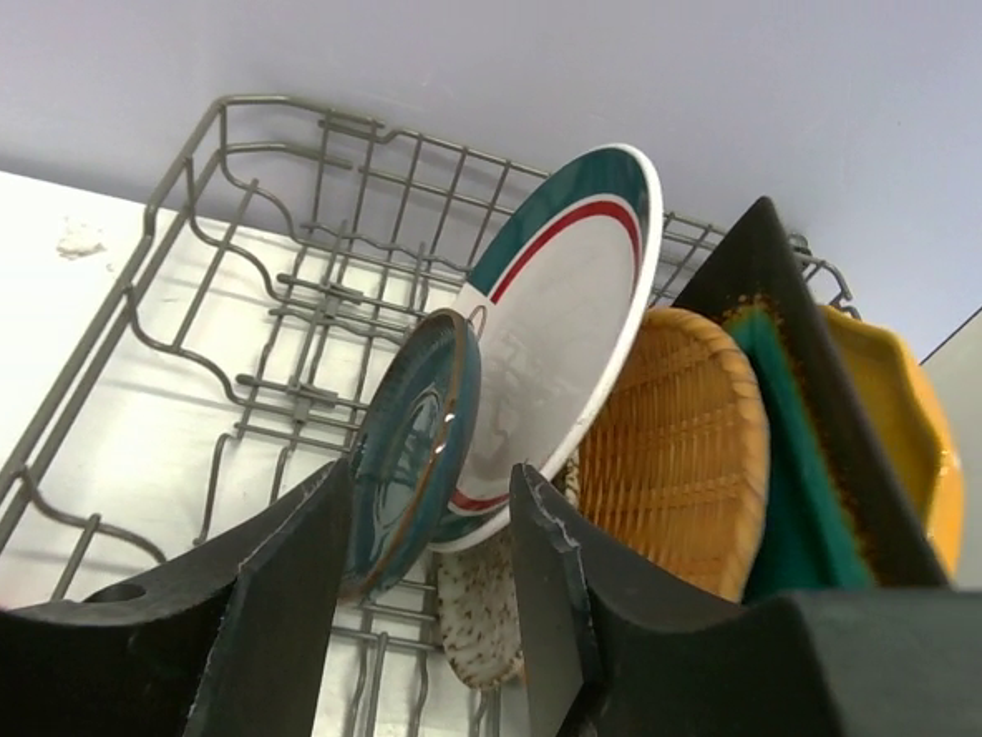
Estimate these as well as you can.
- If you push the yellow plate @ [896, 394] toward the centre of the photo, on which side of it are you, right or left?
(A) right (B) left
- (A) right
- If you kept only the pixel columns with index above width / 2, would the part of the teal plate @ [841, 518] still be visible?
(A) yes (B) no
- (A) yes
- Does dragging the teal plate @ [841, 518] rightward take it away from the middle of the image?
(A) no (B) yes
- (B) yes
